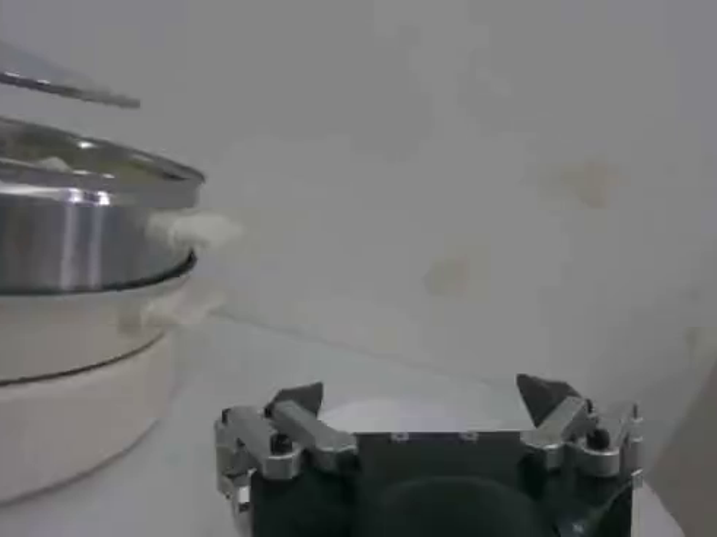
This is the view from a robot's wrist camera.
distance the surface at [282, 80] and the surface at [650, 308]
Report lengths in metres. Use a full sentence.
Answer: From the surface at [282, 80] to the surface at [650, 308] it is 0.58 metres.
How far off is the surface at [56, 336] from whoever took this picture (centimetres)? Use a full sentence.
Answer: Relative to the camera, the surface at [56, 336] sits at a depth of 30 centimetres.
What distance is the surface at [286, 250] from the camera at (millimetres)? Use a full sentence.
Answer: Measured from the camera, the surface at [286, 250] is 670 millimetres away.
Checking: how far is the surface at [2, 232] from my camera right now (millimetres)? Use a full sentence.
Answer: The surface at [2, 232] is at a depth of 274 millimetres.
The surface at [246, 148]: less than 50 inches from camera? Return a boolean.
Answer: True
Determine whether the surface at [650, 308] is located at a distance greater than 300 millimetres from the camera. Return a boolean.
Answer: True
